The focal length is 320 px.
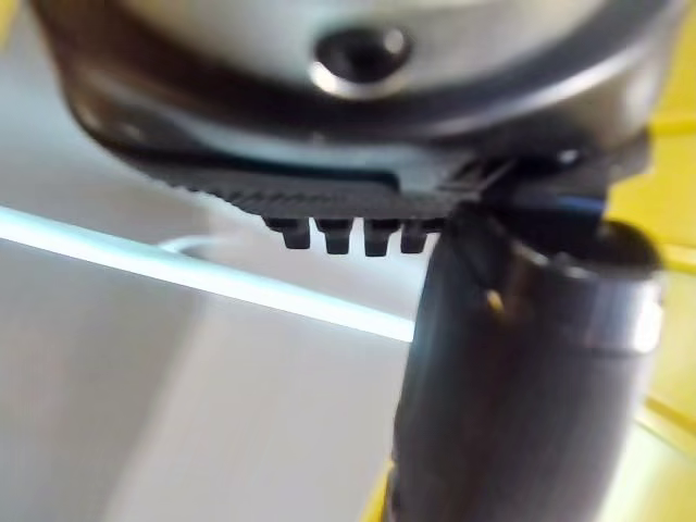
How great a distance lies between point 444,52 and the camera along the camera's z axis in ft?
0.120

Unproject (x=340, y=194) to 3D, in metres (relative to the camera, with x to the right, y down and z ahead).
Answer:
(-0.004, -0.017, 0.065)

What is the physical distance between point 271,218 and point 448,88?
62 mm

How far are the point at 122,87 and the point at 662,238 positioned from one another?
183 mm

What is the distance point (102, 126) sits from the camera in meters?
0.047

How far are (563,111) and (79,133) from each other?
0.253 metres

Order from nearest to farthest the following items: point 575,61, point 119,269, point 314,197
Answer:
point 575,61 < point 314,197 < point 119,269

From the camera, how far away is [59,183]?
0.195 meters

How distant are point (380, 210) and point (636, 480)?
6.41 inches

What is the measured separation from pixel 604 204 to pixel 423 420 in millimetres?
49

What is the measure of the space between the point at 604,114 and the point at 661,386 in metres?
0.141

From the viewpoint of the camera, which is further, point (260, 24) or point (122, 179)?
point (122, 179)

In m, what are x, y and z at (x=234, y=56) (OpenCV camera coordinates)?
(-0.017, -0.029, 0.043)

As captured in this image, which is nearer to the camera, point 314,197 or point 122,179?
point 314,197

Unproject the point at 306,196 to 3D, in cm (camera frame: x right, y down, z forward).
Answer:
(-1.2, -1.7, 6.8)

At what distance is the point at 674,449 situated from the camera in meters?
0.133

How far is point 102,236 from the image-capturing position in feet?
0.645

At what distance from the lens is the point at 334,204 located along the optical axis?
7.3 centimetres

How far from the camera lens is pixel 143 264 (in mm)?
166

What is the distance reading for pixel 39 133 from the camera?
0.188 metres

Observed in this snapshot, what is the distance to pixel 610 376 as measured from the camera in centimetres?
4.5

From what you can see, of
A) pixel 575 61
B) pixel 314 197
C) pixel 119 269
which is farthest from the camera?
pixel 119 269

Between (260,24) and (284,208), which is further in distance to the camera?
(284,208)
